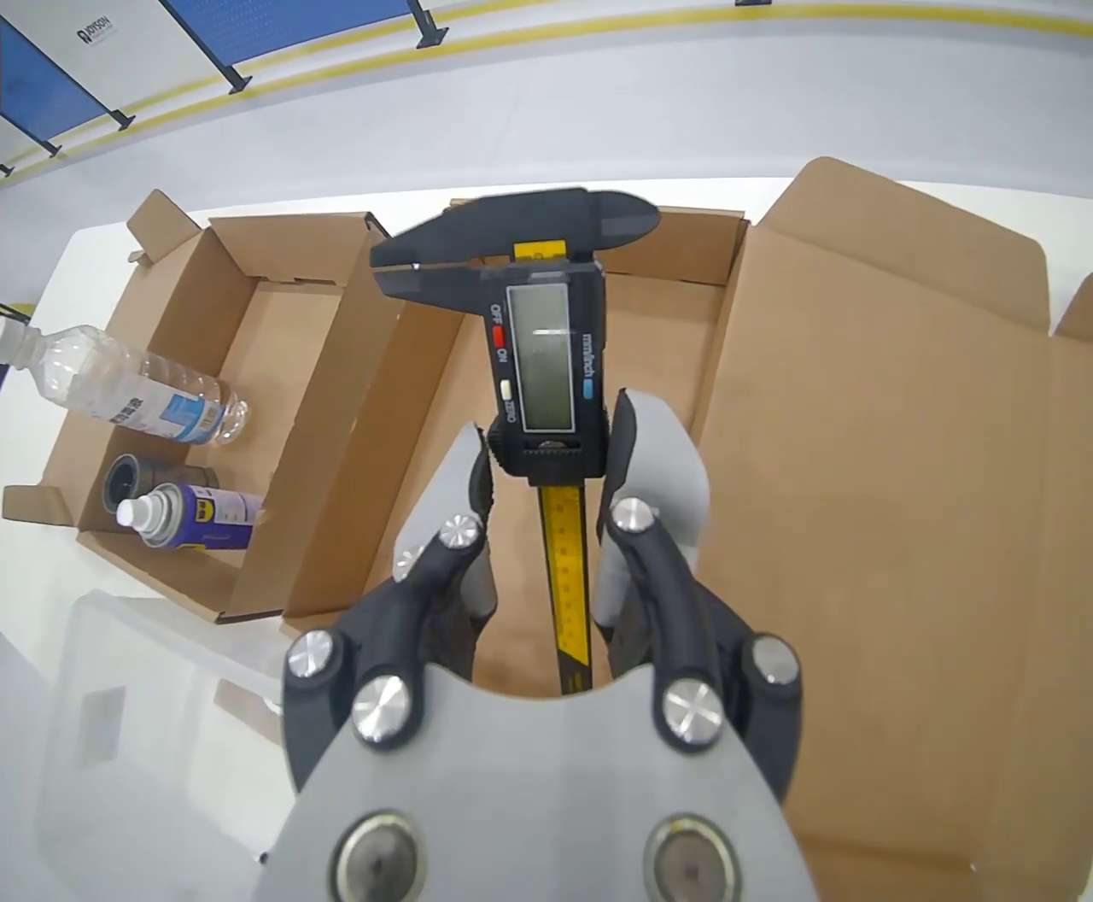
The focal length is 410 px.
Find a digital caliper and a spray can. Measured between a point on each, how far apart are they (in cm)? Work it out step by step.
Digital caliper: at (540, 305), depth ≈ 9.8 cm
Spray can: at (176, 515), depth ≈ 25.5 cm
Gap in the image plane ≈ 25.6 cm
Depth gap = 25.5 - 9.8 = 15.7 cm
Straight-line distance = √(gap in the image plane² + depth gap²) = √(25.6² + 15.7²) = 30.0 cm
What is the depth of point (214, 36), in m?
2.130
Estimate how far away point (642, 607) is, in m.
0.077
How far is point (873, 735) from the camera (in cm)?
17.5
